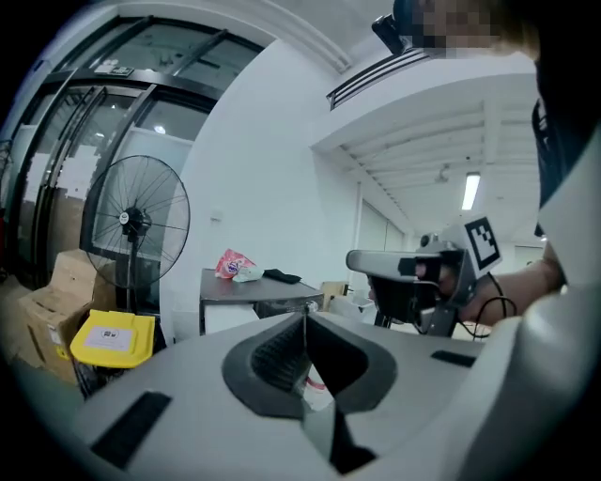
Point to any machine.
<250, 287>
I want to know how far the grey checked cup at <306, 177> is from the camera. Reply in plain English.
I can't tell, because I don't see any grey checked cup.
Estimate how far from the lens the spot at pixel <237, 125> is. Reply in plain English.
Looking through the camera, the spot at pixel <237, 125> is about 1.09 m away.
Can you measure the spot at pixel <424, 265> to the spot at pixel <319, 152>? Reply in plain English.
The vector from the spot at pixel <424, 265> to the spot at pixel <319, 152> has a length of 2.07 m.
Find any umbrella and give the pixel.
I don't see any umbrella in this image.
